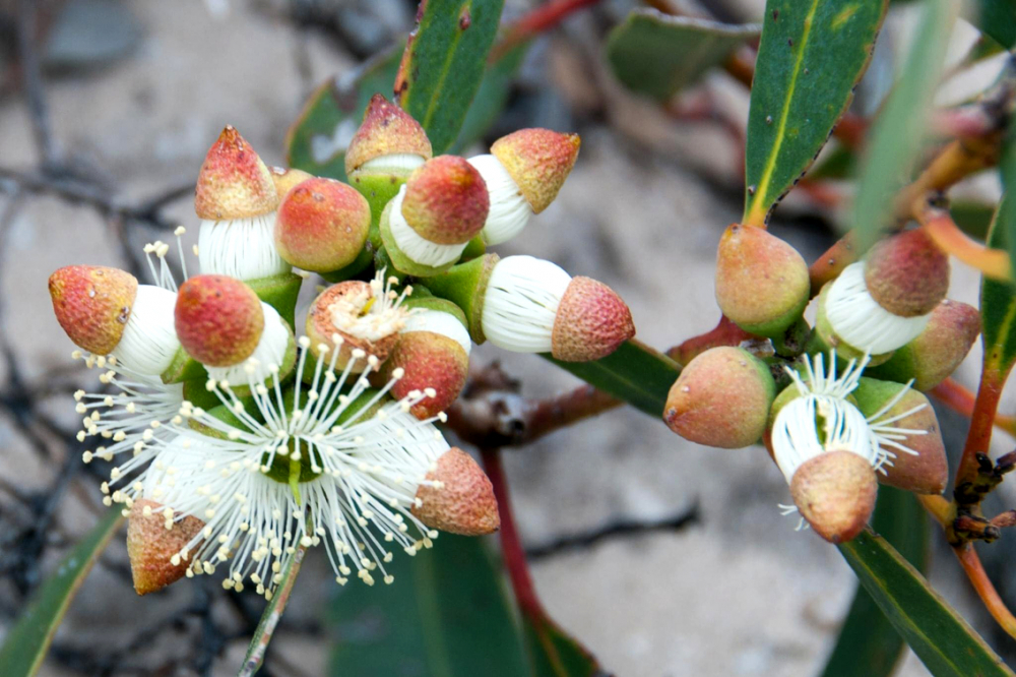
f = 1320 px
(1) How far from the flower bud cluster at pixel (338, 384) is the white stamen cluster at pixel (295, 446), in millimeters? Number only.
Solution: 8
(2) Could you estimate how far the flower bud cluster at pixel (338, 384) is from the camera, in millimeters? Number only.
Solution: 104
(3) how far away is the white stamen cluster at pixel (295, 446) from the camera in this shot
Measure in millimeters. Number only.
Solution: 108
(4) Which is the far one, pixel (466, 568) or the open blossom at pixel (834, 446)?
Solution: pixel (466, 568)
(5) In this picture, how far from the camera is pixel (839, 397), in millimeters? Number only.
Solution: 105
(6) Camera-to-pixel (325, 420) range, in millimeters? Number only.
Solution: 109
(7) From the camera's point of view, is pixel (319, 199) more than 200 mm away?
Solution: Nope.
